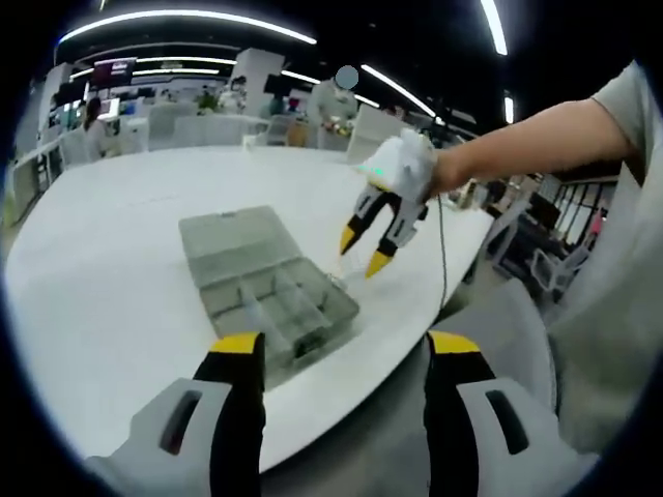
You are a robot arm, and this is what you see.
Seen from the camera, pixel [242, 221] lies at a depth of 32.6 centimeters.
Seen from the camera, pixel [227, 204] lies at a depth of 47.9 centimeters.
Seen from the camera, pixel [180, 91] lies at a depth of 292.6 centimeters.
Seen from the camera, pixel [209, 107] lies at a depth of 236.0 centimeters.
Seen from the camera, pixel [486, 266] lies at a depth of 233.1 centimeters.
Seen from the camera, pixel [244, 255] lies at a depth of 29.2 centimeters.
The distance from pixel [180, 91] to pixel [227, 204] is 509.0 centimeters.
